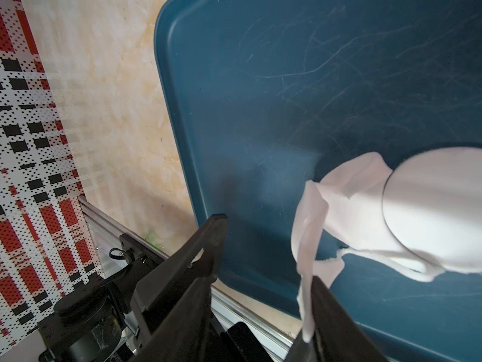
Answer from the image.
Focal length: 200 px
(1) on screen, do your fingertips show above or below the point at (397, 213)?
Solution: The fingertips appear below the point at (397, 213) in the picture.
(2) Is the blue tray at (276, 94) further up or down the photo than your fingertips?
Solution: In the photo, the blue tray at (276, 94) appears further up.
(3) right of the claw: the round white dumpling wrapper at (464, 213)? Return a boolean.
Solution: true
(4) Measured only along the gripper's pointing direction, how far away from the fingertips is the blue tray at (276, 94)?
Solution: The axial distance from the jaws to the blue tray at (276, 94) is 9.2 centimeters.
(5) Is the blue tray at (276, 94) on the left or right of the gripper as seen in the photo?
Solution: With respect to the fingers, the blue tray at (276, 94) is located on the right.
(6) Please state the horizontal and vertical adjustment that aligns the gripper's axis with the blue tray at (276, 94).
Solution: To center the blue tray at (276, 94) on the tool axis, the gripper moves 1.5 centimeters to the right and 7.3 centimeters up.
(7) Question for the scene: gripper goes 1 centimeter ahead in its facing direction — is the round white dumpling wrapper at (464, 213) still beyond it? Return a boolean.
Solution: true
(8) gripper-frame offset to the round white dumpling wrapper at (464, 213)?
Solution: Using the gripper's own axes, the move from the fingertips to the round white dumpling wrapper at (464, 213) is 10.9 centimeters to the right, 2.5 centimeters up and 2.5 centimeters forward.
